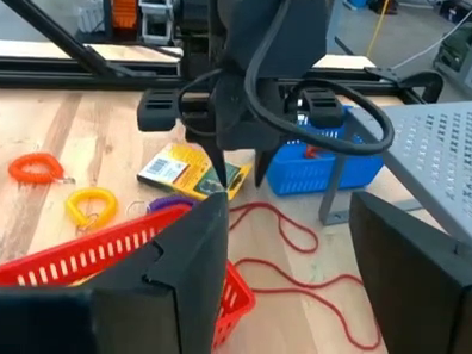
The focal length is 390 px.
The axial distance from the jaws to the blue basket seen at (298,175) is 0.29 m.
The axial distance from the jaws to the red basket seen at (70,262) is 0.14 m.
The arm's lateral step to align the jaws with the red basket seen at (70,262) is 0.15 m to the left.
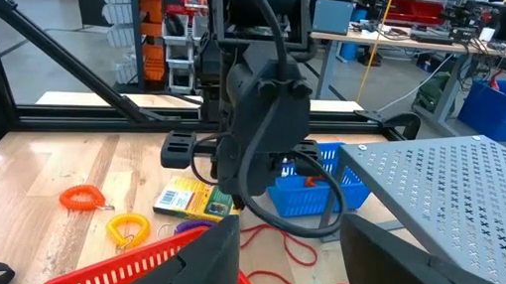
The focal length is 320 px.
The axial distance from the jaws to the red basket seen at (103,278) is 0.14 m.
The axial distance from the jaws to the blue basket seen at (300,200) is 0.29 m.
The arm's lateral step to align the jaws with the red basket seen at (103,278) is 0.15 m to the left.
